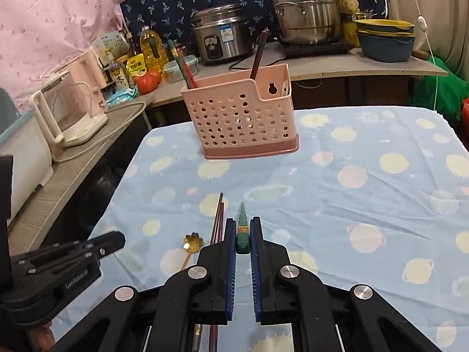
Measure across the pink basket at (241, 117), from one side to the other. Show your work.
Actual span ≈ 16.3 cm
Edges: (233, 72), (247, 157)
Span in the image = √((247 − 233)² + (157 − 72)²) = 86 px
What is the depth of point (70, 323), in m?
0.218
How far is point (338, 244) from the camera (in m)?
0.259
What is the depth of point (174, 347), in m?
0.040
